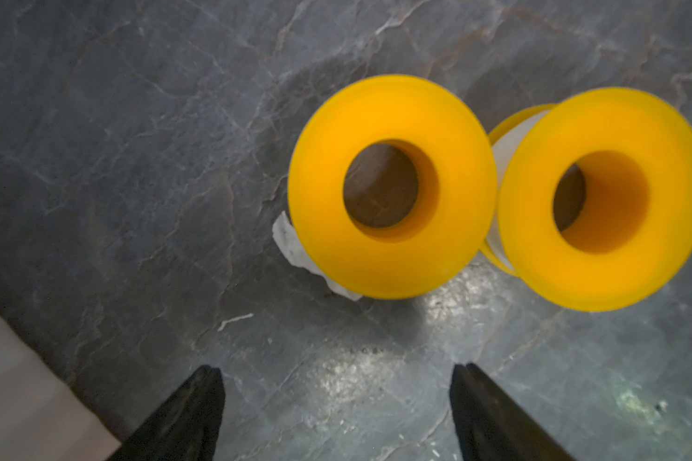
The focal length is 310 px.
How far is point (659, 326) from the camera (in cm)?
11.7
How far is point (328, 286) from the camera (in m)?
0.115
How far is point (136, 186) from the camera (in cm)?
11.1
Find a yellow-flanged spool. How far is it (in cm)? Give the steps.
Position in the image: (598, 266)
Opposite edges: (589, 310), (604, 88)
Span in the image = sqrt((604 - 589)^2 + (310 - 88)^2) = 223 px
Actual span ≈ 5.8 cm
Distance = focal length * actual span / span in the image = 310 * 5.8 / 223 = 8.1 cm
